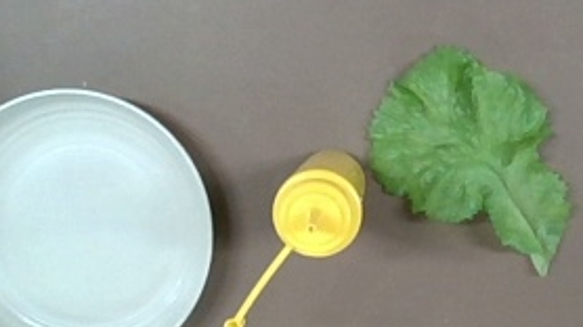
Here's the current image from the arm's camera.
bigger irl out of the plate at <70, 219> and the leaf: the plate
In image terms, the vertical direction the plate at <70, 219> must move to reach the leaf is up.
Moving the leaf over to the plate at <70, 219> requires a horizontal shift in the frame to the left.
